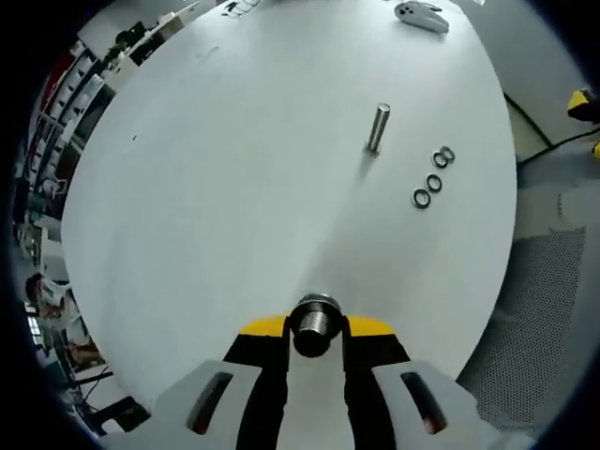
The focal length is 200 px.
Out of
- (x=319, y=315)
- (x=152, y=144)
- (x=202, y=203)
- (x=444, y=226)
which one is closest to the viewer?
(x=319, y=315)

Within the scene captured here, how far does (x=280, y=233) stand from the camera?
0.17 m

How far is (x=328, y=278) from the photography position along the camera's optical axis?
0.16 meters

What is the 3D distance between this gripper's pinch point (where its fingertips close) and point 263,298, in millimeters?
57

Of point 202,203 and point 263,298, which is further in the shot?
point 202,203

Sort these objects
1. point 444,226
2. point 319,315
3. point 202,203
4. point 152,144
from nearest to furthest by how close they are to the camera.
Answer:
point 319,315, point 444,226, point 202,203, point 152,144

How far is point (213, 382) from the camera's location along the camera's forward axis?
1.79 inches

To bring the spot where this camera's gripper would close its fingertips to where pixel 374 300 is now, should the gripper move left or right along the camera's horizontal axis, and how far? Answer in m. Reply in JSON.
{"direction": "right", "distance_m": 0.054}

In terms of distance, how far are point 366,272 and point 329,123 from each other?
0.15 metres

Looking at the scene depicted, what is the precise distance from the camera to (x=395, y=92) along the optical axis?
0.19 meters

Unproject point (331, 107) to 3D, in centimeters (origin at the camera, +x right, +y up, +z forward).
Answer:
(2.0, 13.2, 18.8)

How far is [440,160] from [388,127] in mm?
64

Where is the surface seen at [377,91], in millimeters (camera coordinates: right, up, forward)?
(77, 164, 188)

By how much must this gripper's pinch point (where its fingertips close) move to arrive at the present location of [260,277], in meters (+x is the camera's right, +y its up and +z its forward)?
(-0.044, 0.007, 0.042)

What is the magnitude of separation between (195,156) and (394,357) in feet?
0.85

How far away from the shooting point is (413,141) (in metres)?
0.17

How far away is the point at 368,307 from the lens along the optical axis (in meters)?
0.15

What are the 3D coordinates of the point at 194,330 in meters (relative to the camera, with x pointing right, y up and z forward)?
(-0.127, -0.109, 0.163)

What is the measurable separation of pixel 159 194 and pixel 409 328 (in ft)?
1.03

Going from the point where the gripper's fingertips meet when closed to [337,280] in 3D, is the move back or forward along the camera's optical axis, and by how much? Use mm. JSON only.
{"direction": "forward", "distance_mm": 35}

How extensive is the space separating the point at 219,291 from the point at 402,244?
0.17 metres

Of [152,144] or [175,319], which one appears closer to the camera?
[175,319]

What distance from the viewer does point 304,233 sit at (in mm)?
168

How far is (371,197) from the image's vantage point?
16.8 cm

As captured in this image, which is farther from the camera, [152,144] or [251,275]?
[152,144]

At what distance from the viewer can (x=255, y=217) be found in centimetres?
17.5

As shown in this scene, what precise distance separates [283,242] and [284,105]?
155 mm
